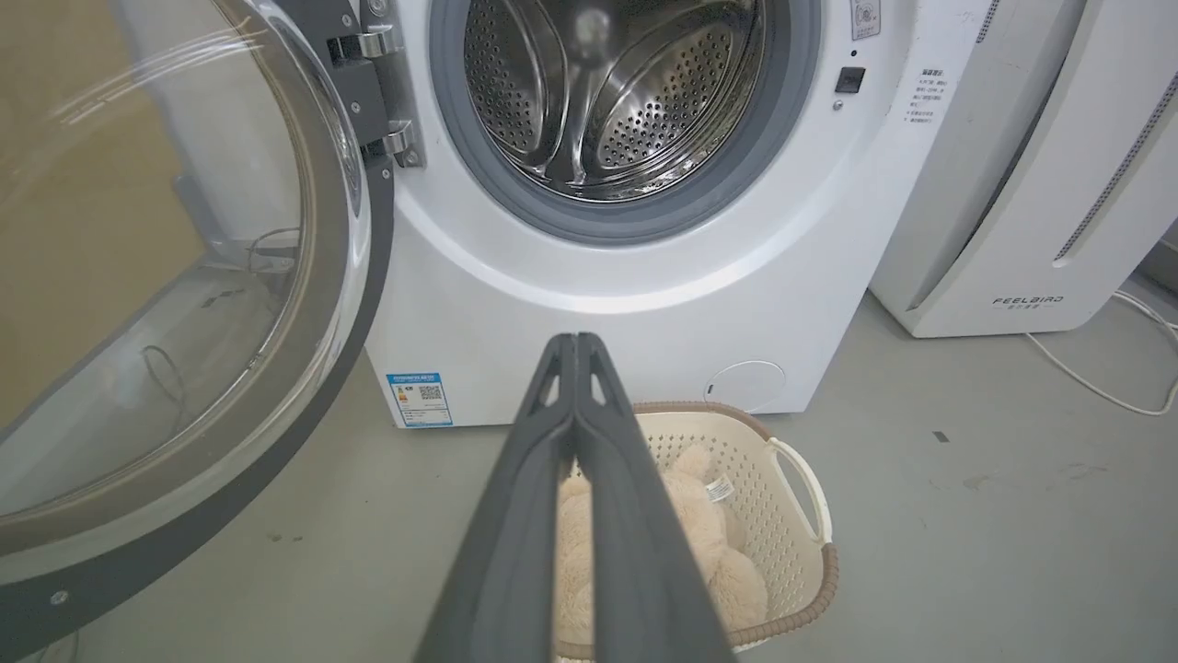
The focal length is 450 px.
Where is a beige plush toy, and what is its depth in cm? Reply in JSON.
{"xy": [730, 574], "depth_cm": 43.2}
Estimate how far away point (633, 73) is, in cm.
66.3
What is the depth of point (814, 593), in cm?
37.6
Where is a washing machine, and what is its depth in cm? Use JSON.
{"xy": [439, 180], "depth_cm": 44.2}
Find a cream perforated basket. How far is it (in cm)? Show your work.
Position in the image: (791, 553)
Edges: (708, 403), (801, 626)
Size in the image = sqrt((801 - 708)^2 + (626 - 403)^2) = 242 px
Actual size: about 23.0 cm
Distance from the camera = focal length * actual size / size in the image = 450 * 23.0 / 242 = 42.8 cm
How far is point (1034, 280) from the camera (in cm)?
73.6
